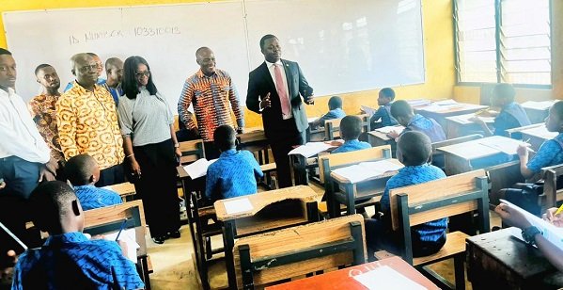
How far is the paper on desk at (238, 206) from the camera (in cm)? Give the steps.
Endpoints: (224, 207), (252, 205)
Real size ~ 14.1 cm
Size in pixels = sqrt((252 - 224)**2 + (207 - 205)**2) = 28 px
Focal length ~ 460 px
Depth = focal length * real size / size in pixels = 460 * 14.1 / 28 = 231.6 cm
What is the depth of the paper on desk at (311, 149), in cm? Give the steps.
Endpoints: (288, 154), (334, 146)
Real size ~ 35.8 cm
Size in pixels = sqrt((334 - 288)**2 + (154 - 146)**2) = 47 px
Depth = focal length * real size / size in pixels = 460 * 35.8 / 47 = 350.4 cm
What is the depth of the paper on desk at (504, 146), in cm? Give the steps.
Endpoints: (478, 139), (517, 149)
Real size ~ 26.7 cm
Size in pixels = sqrt((517 - 478)**2 + (149 - 139)**2) = 40 px
Depth = focal length * real size / size in pixels = 460 * 26.7 / 40 = 307.1 cm
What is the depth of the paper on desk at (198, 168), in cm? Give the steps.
Endpoints: (186, 173), (217, 159)
Real size ~ 23.2 cm
Size in pixels = sqrt((217 - 186)**2 + (173 - 159)**2) = 34 px
Depth = focal length * real size / size in pixels = 460 * 23.2 / 34 = 313.9 cm
